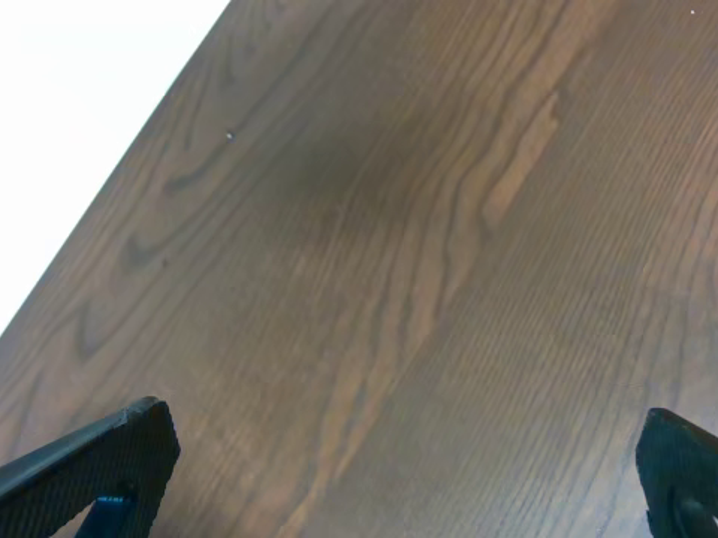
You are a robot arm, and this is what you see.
viewer distance to the spot at pixel (x=222, y=322) (cm): 43
viewer distance to the spot at pixel (x=421, y=495) (cm): 34
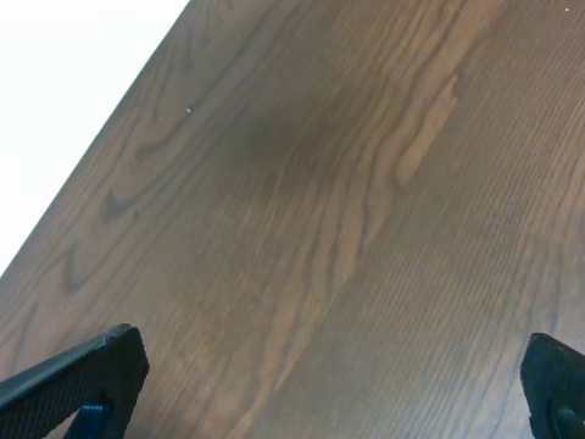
viewer distance to the spot at pixel (x=577, y=174) (cm): 32
viewer distance to the spot at pixel (x=265, y=338) (cm): 38
